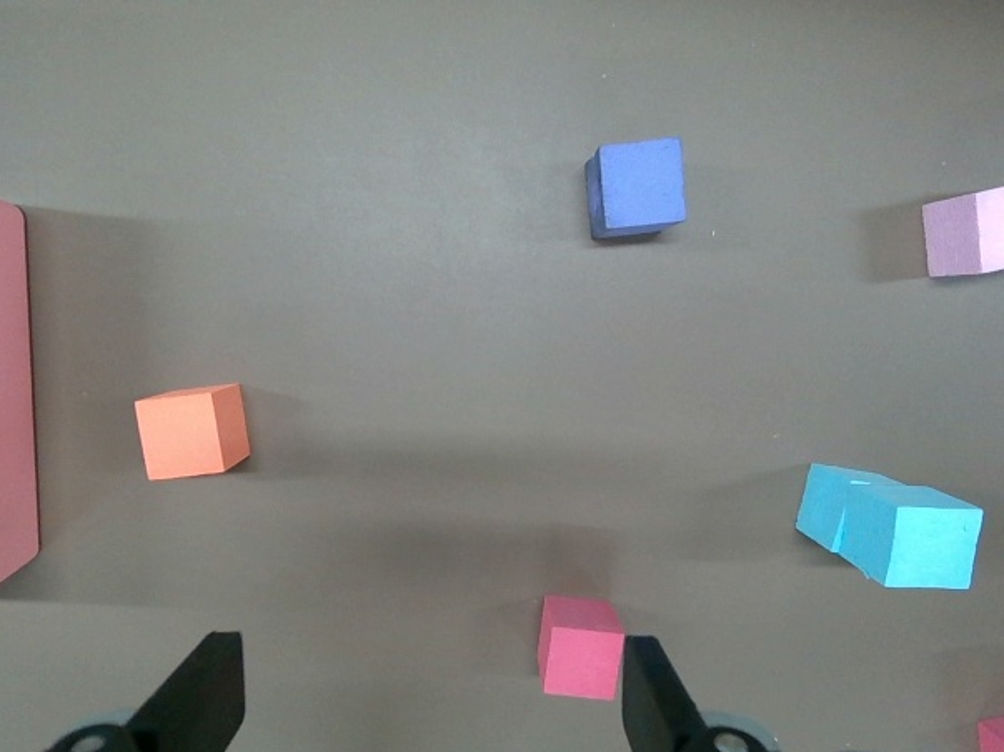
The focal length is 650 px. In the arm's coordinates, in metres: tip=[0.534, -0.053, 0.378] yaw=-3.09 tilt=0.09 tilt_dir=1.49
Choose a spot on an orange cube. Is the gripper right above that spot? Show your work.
Orange cube: at (192, 428)
Spot straight below the gripper: (469, 400)
Error right in the image ≈ -0.208 m
Error up in the image ≈ -0.006 m
Image right, in the arm's axes = (cos(yaw), sin(yaw)) = (cos(-3.09), sin(-3.09)) = (-0.999, -0.052)
Image up, in the arm's axes = (-sin(yaw), cos(yaw)) = (0.052, -0.999)
Move = error right × image right + error up × image up = -0.208 × (-0.999, -0.052) + (-0.006) × (0.052, -0.999) = (0.207, 0.017) m
New position = tip + move = (0.534, -0.053) + (0.207, 0.017) = (0.741, -0.036) m
Distance to move = √(0.207² + 0.017²) = 0.208 m
Lined up (within 0.02 m)? 0.208 ≥ 0.02, so no
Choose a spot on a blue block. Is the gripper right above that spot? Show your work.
Blue block: at (635, 183)
Spot straight below the gripper: (469, 400)
Error right in the image ≈ 0.125 m
Error up in the image ≈ 0.164 m
Image right, in the arm's axes = (cos(yaw), sin(yaw)) = (cos(-3.09), sin(-3.09)) = (-0.999, -0.052)
Image up, in the arm's axes = (-sin(yaw), cos(yaw)) = (0.052, -0.999)
Move = error right × image right + error up × image up = 0.125 × (-0.999, -0.052) + 0.164 × (0.052, -0.999) = (-0.116, -0.170) m
New position = tip + move = (0.534, -0.053) + (-0.116, -0.170) = (0.418, -0.223) m
Distance to move = √((-0.116)² + (-0.170)²) = 0.206 m
Lined up (within 0.02 m)? 0.206 ≥ 0.02, so no
